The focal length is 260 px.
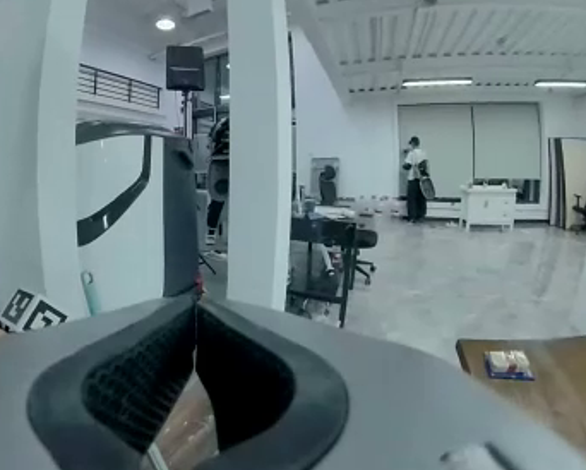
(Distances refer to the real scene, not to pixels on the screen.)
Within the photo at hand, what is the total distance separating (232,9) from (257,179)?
0.855m

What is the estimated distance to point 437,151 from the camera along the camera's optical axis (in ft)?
16.236

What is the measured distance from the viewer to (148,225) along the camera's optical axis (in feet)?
3.067

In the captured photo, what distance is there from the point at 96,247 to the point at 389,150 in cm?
571.7

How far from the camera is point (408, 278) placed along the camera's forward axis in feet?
9.921

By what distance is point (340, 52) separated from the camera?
3.478 metres

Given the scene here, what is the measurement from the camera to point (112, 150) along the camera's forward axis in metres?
0.740

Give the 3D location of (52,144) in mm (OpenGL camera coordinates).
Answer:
(-493, 170, -360)

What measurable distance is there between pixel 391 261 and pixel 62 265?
355.5 cm

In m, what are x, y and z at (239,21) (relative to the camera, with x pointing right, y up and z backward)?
(-0.185, 0.992, -0.948)

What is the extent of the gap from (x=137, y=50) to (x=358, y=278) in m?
7.281

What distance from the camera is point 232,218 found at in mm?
1203

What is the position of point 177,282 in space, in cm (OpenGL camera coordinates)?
(-52.3, -24.1, -115.2)

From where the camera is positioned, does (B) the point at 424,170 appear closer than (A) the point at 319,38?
No

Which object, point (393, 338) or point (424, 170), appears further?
point (424, 170)

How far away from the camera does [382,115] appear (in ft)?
17.252

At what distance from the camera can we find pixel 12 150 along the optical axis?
37.2 cm

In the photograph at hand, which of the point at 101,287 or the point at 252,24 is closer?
the point at 101,287

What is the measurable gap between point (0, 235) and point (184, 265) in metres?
0.809

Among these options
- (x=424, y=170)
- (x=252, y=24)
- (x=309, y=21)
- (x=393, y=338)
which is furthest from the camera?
(x=424, y=170)

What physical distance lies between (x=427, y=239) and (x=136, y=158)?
4586mm

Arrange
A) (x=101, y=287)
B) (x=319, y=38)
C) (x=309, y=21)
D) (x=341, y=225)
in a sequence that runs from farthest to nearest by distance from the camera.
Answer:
(x=319, y=38) → (x=309, y=21) → (x=341, y=225) → (x=101, y=287)

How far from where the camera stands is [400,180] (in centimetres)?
558.5
